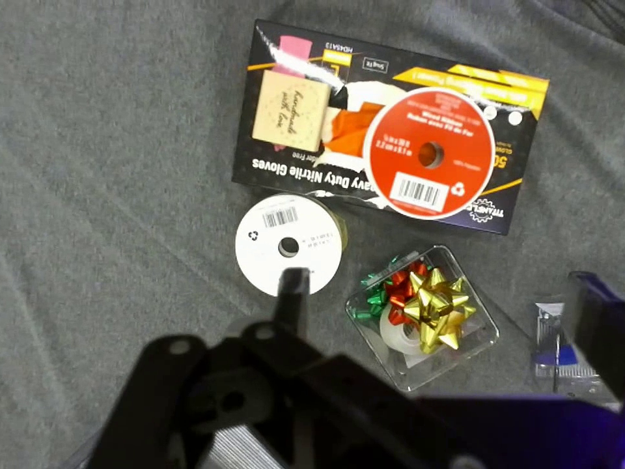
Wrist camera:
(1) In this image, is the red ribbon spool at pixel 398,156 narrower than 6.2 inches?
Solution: yes
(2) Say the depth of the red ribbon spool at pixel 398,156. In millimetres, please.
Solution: 367
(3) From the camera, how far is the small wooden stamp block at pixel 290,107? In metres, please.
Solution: 0.365
